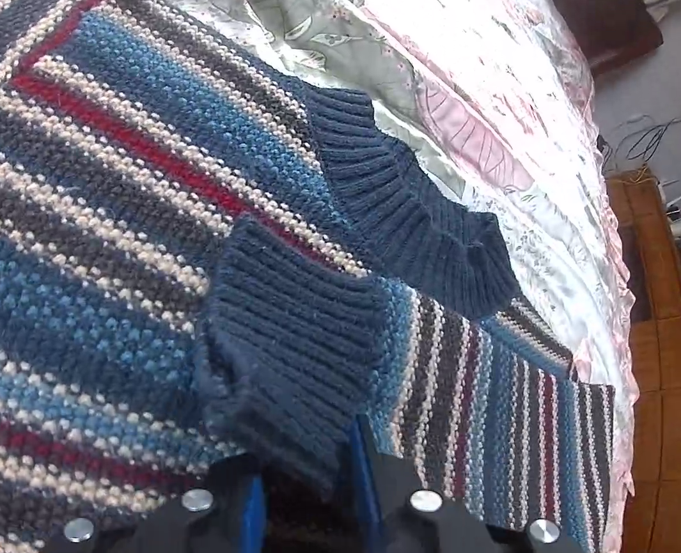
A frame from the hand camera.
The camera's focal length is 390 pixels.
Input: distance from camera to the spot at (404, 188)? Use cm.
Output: I'd estimate 20.9 centimeters.
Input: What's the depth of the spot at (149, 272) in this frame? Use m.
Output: Its depth is about 0.109 meters.
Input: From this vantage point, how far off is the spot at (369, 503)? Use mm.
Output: Roughly 77 millimeters from the viewpoint.
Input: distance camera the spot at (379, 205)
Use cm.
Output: About 19.3 centimeters.
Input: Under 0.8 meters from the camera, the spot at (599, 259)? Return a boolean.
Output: true
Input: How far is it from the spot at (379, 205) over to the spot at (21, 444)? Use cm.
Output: About 17.6 centimeters apart.
